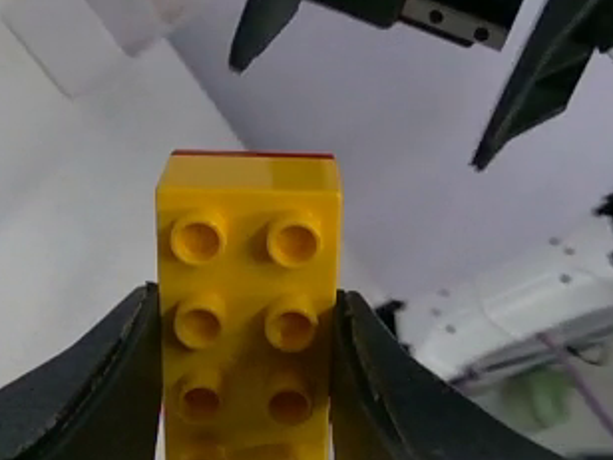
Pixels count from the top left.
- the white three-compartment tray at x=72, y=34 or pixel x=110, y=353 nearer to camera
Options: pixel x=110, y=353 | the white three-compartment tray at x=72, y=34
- pixel x=110, y=353
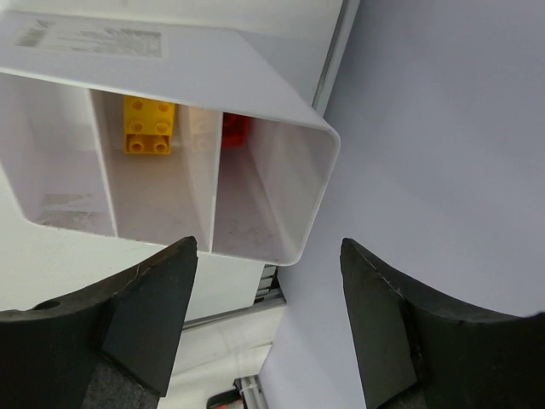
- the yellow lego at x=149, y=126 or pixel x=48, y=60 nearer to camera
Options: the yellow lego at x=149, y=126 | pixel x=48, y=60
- pixel x=48, y=60
